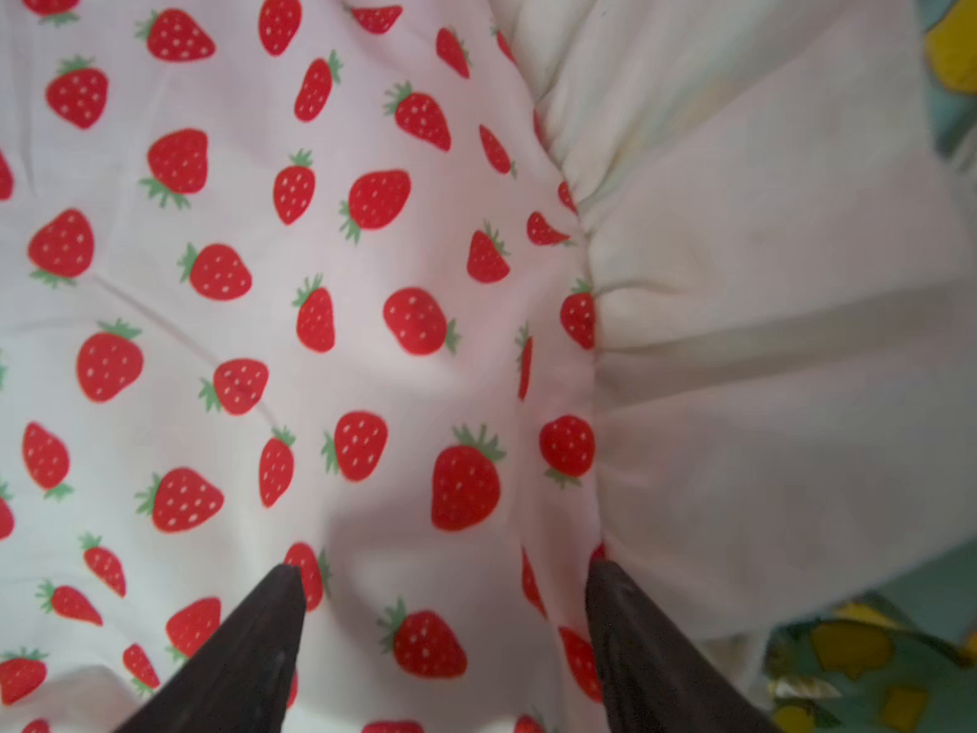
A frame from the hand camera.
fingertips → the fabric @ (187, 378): 9cm
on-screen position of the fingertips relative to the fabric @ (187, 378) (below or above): below
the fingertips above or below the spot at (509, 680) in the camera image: above
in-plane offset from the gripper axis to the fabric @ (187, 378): left 7cm, then up 3cm
